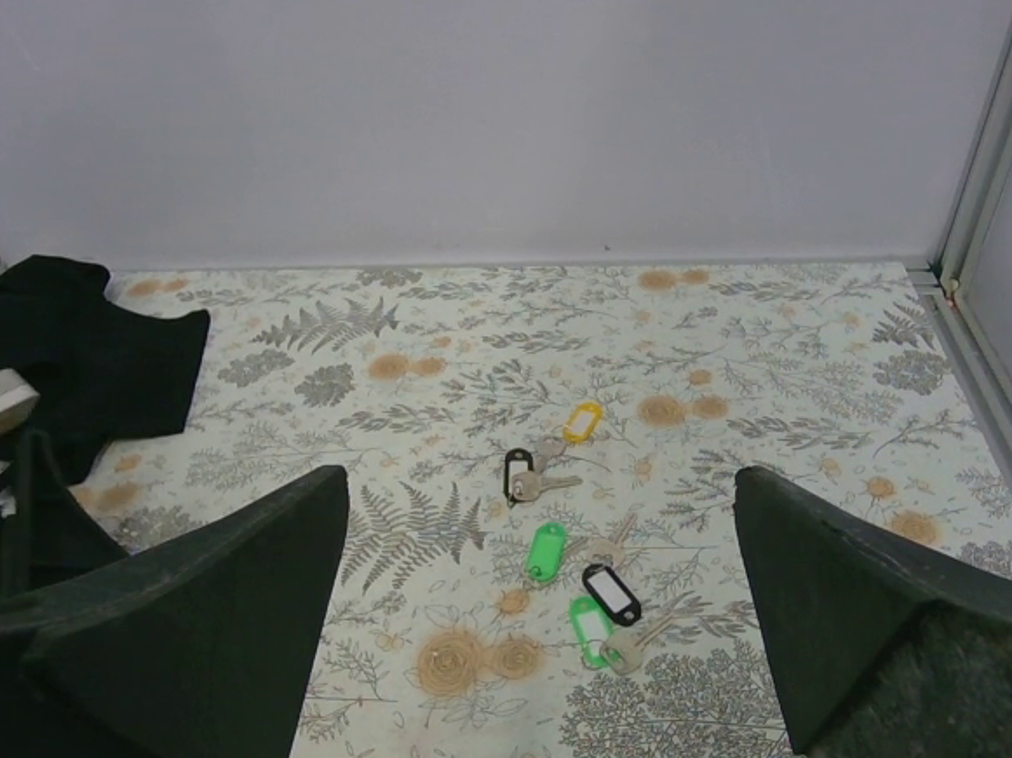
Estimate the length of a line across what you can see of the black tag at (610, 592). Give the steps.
Actual size ≈ 4.6 cm
Edges: (588, 566), (635, 622)
Size in pixels = √((635 - 588)² + (622 - 566)²) = 73 px
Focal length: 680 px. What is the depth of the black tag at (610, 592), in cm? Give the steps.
Distance from the camera = focal length × actual size / size in pixels = 680 × 4.6 / 73 = 42.8 cm
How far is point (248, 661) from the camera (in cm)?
10.1
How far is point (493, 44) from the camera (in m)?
0.639
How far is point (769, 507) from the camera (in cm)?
12.9
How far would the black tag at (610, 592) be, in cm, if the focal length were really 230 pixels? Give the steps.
Distance from the camera = focal length × actual size / size in pixels = 230 × 4.6 / 73 = 14.5 cm
